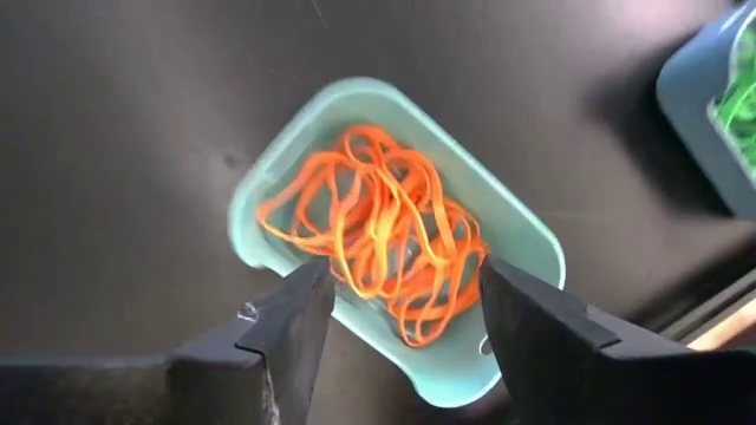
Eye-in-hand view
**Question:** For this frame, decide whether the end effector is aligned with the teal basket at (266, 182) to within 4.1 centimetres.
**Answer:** No.

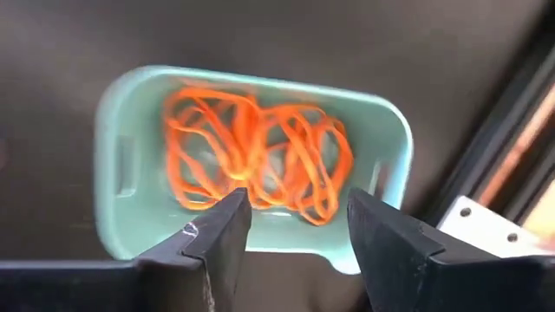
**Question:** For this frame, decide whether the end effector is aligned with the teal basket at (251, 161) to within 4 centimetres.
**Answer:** Yes.

